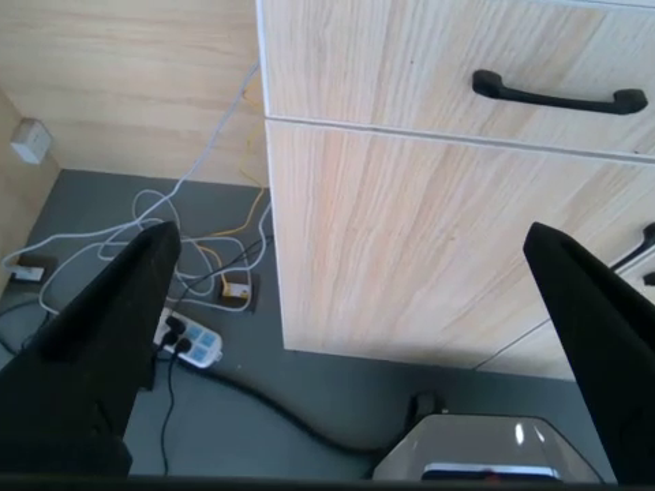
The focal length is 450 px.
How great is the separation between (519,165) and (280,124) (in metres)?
0.218

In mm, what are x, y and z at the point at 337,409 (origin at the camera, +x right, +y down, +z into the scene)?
(23, 355, 974)

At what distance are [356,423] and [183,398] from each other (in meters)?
0.374

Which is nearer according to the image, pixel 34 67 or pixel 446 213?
pixel 446 213

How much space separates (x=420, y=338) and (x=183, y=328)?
517mm

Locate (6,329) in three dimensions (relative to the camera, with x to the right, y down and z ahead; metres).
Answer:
(-0.711, 0.186, 0.987)

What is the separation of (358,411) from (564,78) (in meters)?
0.813

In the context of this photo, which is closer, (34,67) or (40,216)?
(34,67)

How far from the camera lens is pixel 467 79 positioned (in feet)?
1.095

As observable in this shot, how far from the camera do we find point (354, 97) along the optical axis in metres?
0.355

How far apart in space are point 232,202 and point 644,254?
896 millimetres

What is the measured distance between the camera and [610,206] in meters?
0.455

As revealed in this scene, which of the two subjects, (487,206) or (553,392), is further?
(553,392)

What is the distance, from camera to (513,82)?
1.096 feet

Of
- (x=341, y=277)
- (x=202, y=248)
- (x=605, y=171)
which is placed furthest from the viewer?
(x=202, y=248)

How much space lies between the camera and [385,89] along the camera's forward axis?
0.346 m

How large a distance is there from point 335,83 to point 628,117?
0.232 meters

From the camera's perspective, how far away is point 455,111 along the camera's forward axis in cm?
36.2

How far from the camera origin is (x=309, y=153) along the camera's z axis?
1.362ft

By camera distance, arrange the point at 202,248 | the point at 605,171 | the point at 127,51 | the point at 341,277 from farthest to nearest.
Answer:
1. the point at 202,248
2. the point at 127,51
3. the point at 341,277
4. the point at 605,171

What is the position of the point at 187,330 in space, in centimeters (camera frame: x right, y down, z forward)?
(-31.2, 19.0, 100.6)

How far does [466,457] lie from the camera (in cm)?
75.8

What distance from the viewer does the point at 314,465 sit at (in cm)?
91.7
